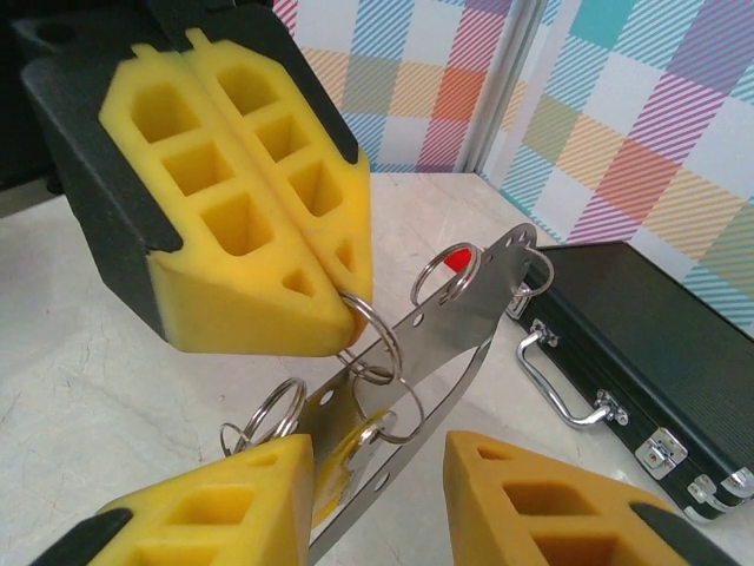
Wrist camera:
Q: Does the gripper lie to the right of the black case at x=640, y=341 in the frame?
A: No
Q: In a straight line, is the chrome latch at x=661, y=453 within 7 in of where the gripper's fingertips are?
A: No
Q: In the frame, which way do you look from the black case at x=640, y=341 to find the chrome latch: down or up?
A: Down
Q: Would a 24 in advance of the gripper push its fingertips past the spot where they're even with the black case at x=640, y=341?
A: Yes
